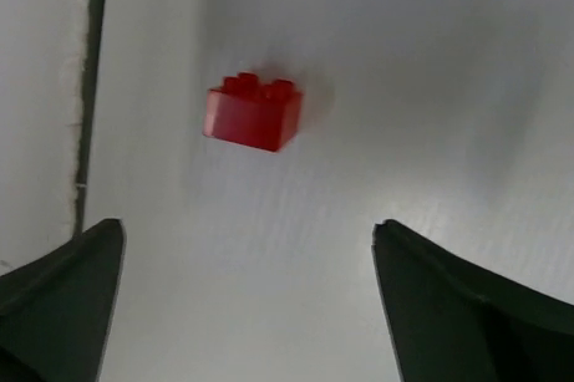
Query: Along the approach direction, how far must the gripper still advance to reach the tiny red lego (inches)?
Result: About 2.2 inches.
